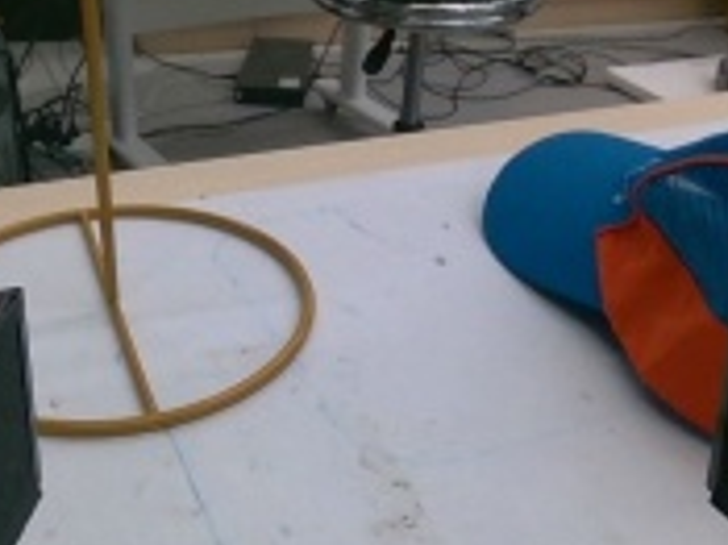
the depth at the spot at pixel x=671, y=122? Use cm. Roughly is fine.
About 58 cm from the camera.

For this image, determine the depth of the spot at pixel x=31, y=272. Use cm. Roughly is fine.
The camera is 37 cm from the spot at pixel x=31, y=272.

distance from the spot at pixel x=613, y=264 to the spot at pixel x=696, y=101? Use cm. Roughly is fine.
It comes to 33 cm.

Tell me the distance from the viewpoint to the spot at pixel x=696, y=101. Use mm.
It's about 616 mm away.

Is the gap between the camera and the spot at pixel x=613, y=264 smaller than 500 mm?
yes

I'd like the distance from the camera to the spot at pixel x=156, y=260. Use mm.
The depth is 391 mm.

